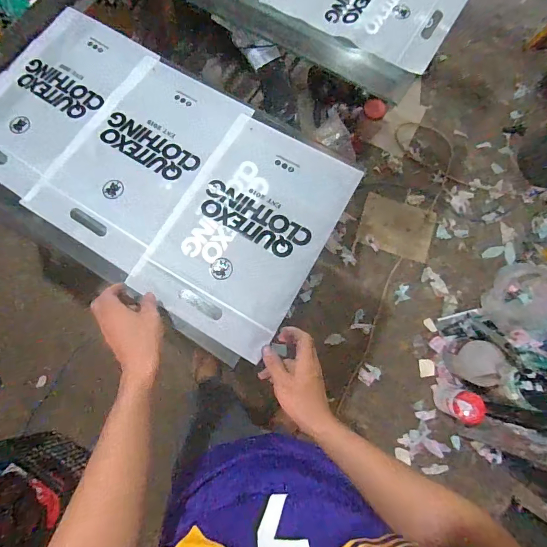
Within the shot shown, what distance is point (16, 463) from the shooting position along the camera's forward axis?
3.863 ft

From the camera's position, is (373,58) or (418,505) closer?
(418,505)

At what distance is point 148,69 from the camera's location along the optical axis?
65.7cm

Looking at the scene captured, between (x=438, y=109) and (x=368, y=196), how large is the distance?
1.723 feet

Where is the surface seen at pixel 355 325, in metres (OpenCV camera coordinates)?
(0.321, 0.198, 1.450)

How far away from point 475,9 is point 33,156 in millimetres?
2175

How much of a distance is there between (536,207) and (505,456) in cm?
94.7

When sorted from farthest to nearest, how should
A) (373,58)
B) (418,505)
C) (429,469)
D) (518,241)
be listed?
(518,241), (429,469), (373,58), (418,505)

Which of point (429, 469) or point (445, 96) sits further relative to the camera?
point (445, 96)

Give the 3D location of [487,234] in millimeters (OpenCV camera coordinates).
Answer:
(857, -163, 1472)

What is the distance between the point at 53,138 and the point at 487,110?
1.709 m

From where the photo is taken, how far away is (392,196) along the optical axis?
154.9 cm

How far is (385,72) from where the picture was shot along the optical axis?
686 millimetres

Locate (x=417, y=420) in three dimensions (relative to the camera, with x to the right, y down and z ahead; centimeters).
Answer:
(51.0, 51.6, 134.8)

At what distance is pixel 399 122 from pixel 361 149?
0.671 feet

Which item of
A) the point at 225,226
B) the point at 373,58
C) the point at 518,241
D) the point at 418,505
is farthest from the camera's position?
the point at 518,241

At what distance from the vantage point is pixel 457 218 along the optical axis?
4.940ft

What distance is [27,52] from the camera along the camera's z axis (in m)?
0.661

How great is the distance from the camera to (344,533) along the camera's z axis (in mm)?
432

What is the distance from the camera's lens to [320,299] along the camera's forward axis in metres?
1.473

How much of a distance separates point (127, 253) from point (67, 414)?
3.388ft

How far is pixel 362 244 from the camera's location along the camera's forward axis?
1493 mm

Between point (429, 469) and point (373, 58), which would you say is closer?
point (373, 58)
